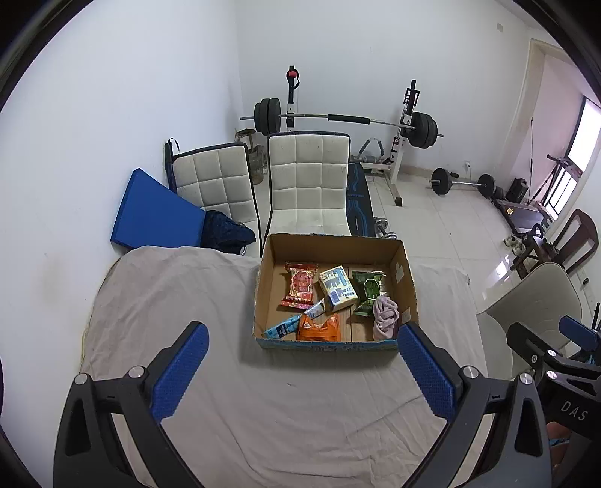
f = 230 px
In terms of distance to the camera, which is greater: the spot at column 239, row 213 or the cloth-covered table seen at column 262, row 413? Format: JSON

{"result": "spot at column 239, row 213"}

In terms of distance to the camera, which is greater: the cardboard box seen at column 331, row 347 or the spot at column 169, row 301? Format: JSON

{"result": "spot at column 169, row 301"}

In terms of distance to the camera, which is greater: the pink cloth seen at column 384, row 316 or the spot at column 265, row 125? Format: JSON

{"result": "spot at column 265, row 125"}

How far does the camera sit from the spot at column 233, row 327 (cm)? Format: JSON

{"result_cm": 51.0}

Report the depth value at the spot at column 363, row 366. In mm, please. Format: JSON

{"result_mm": 456}

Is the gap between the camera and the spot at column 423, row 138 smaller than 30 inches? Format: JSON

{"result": false}

